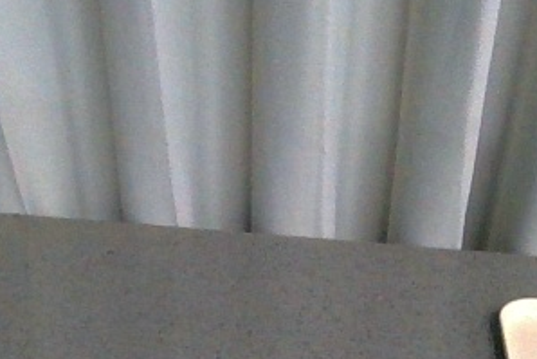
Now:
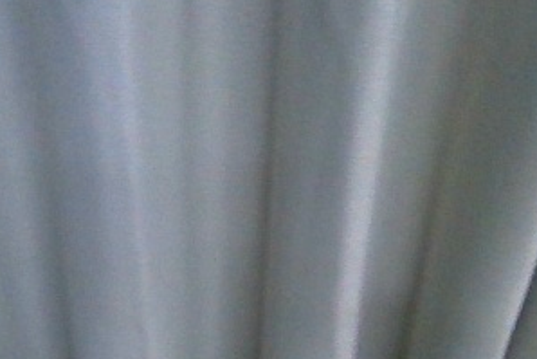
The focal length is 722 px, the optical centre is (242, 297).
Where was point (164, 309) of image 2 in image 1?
[322, 140]
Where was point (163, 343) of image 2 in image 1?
[319, 169]
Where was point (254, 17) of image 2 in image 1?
out of view
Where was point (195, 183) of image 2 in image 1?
[348, 37]
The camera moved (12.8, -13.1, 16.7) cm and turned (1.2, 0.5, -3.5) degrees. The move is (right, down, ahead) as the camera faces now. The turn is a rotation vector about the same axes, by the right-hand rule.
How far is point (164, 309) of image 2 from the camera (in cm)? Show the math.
Same point in image 1: (322, 140)
Lens distortion: small
Without the rotation = (322, 140) rotated by (-1.2, -0.5, 3.5) degrees = (324, 161)
Disparity in x = 324 − 164 = 160 px
Pixels from centre = 324 − 242 = 82 px
Depth = (focal length × move right − pixels from centre × move ahead) / disparity = (722 × 12.8 − 82 × 16.7) / 160 = (9241.6 − 1369.4) / 160 = 7872.2 / 160 = 49.2 cm
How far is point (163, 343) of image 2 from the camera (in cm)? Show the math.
Same point in image 1: (319, 169)
Lens distortion: small
Without the rotation = (319, 169) rotated by (-1.2, -0.5, 3.5) degrees = (320, 189)
Disparity in x = 320 − 163 = 157 px
Pixels from centre = 320 − 242 = 78 px
Depth = (focal length × move right − pixels from centre × move ahead) / disparity = (722 × 12.8 − 78 × 16.7) / 157 = (9241.6 − 1302.6) / 157 = 7939 / 157 = 50.6 cm
